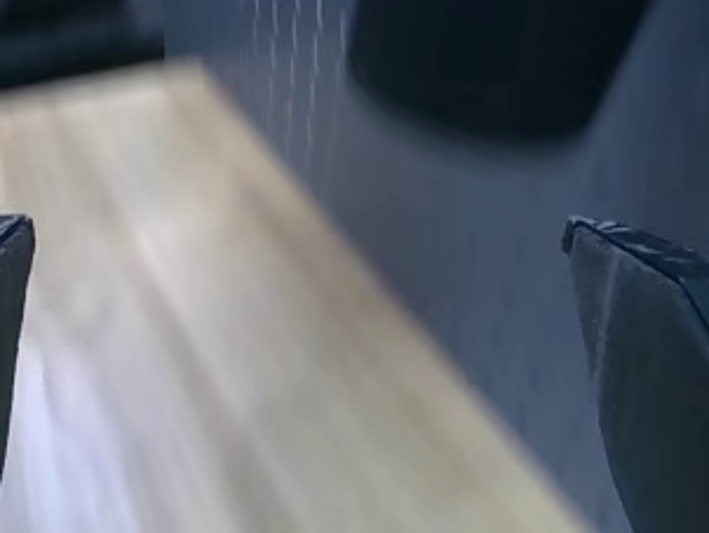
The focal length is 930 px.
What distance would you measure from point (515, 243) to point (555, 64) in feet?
0.577

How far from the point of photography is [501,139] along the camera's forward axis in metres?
0.210

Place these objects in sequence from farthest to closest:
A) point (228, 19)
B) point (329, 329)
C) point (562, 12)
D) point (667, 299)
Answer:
point (228, 19) → point (329, 329) → point (562, 12) → point (667, 299)

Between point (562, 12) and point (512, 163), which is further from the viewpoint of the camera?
point (512, 163)

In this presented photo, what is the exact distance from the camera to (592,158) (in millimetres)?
322

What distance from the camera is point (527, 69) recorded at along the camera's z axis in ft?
0.651

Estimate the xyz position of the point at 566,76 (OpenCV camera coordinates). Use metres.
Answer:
(0.045, -0.041, 0.203)

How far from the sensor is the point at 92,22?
2.926 feet

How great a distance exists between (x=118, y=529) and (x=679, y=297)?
0.291 m

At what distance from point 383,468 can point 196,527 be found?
82 millimetres

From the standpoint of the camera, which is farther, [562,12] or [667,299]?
[562,12]

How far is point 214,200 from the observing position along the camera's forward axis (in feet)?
1.687

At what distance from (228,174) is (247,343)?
136 mm

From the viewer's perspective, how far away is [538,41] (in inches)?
7.65

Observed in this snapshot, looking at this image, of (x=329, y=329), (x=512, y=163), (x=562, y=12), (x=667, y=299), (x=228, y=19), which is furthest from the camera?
(x=228, y=19)

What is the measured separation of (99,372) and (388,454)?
130mm

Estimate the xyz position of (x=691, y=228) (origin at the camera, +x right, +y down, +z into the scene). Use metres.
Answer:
(0.100, -0.012, 0.294)

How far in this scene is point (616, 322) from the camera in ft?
0.384

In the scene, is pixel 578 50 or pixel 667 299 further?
pixel 578 50

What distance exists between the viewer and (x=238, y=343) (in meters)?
0.434

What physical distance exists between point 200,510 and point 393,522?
7.4 centimetres

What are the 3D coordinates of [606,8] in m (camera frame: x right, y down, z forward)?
(0.051, -0.053, 0.194)

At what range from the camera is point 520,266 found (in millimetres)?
372
